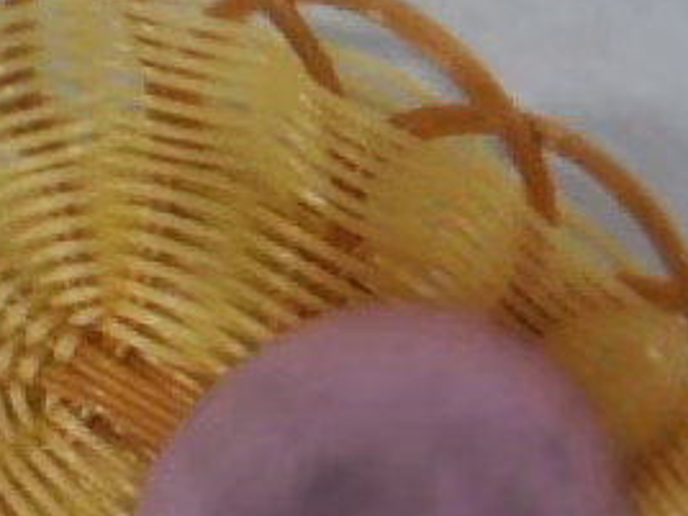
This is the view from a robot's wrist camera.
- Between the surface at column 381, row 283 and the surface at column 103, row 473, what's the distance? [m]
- 0.050 m.
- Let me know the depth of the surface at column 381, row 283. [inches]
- 6.8 in.
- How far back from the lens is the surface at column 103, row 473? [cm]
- 18.6 cm.
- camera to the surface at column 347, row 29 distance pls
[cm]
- 18.4 cm.
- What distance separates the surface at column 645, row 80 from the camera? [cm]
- 17.9 cm.
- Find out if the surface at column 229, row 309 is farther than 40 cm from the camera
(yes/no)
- No.
